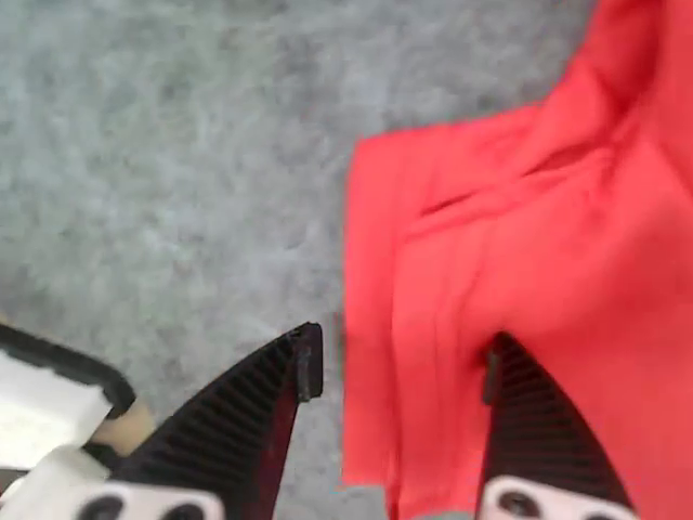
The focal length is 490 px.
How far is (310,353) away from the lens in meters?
0.122

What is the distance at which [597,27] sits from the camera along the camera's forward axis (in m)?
0.096

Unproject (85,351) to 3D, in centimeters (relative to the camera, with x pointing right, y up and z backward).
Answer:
(-8.4, -3.2, -16.2)

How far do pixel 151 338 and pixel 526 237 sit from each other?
0.114m

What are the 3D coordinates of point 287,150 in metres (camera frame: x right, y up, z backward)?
(-0.013, 0.025, -0.116)

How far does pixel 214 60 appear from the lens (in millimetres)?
108

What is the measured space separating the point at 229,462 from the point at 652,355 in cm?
10.8

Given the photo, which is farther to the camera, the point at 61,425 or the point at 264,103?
the point at 61,425

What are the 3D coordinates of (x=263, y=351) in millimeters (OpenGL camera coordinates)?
(-19, -23, -118)

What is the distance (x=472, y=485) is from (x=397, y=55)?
0.129 meters

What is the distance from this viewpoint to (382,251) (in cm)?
12.8

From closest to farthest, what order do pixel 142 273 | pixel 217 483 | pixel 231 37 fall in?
pixel 217 483
pixel 231 37
pixel 142 273

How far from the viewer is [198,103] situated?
4.46 inches

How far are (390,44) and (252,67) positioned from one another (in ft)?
0.098

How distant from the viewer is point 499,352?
12.0cm

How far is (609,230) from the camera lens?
11.4cm

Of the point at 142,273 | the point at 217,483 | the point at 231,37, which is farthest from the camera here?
the point at 142,273

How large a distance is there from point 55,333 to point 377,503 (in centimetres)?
12.6

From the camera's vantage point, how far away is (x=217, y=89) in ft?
0.364

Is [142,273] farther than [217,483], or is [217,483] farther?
[142,273]

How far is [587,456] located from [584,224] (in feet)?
0.175

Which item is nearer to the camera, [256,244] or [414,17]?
[414,17]

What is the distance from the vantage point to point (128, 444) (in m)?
0.184
